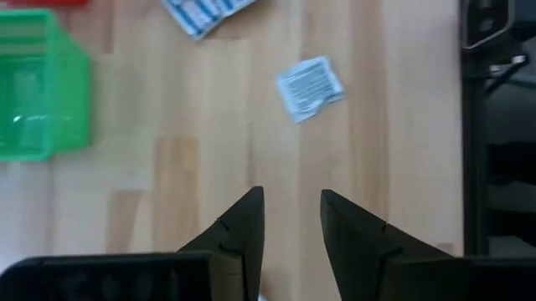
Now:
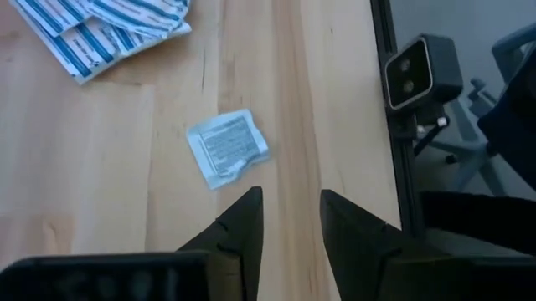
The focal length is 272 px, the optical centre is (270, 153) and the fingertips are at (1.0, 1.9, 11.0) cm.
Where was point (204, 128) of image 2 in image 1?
[289, 73]
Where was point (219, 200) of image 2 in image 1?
[302, 133]
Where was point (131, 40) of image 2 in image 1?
[230, 1]
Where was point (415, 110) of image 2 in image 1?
[491, 50]
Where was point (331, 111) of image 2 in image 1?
[404, 55]
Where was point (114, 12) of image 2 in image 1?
out of view
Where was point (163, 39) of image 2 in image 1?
out of view
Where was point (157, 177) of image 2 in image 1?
[254, 113]
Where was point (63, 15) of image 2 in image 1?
out of view
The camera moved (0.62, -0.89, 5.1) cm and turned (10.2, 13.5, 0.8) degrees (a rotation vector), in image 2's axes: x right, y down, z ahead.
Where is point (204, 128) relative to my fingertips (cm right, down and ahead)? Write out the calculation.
Same point in image 1: (289, 73)
Lens distortion: small
With the camera's turn undone = (289, 73) rotated by (-10.2, -13.5, -0.8) degrees = (224, 123)
Shift in x = 224 − 204 = 20 px
Pixels from centre = 224 − 270 = -46 px
Depth = (focal length × move right − pixels from centre × move ahead) / shift = (272 × 0.62 − (-46) × 5.1) / 20 = (168.64 − (-234.6)) / 20 = 403.24 / 20 = 20.2 cm
Right of the camera = (x − centre x) × depth / focal length = (204 − 270) × 20.2 / 272 = -4.9 cm
Down from the camera = (y − centre y) × depth / focal length = (128 − 153) × 20.2 / 272 = -1.9 cm
From the fingertips = (right, down, depth) − fingertips = (-4.9, -1.9, 20.2) − (1.0, 1.9, 11.0) = (-5.9, -3.8, 9.2) cm
Is that point where the fingertips would close? no
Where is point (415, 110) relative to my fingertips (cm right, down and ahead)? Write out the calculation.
Same point in image 1: (491, 50)
Lens distortion: small
With the camera's turn undone = (491, 50) rotated by (-10.2, -13.5, -0.8) degrees = (393, 110)
Shift in x = 393 − 415 = -22 px
Pixels from centre = 393 − 270 = 123 px
Depth = (focal length × move right − pixels from centre × move ahead) / shift = (272 × 0.62 − 123 × 5.1) / (-22) = (168.64 − 627.3) / (-22) = -458.66 / (-22) = 20.8 cm
Right of the camera = (x − centre x) × depth / focal length = (415 − 270) × 20.8 / 272 = 11.1 cm
Down from the camera = (y − centre y) × depth / focal length = (110 − 153) × 20.8 / 272 = -3.3 cm
From the fingertips = (right, down, depth) − fingertips = (11.1, -3.3, 20.8) − (1.0, 1.9, 11.0) = (10.1, -5.2, 9.8) cm
Is that point where the fingertips would close? no
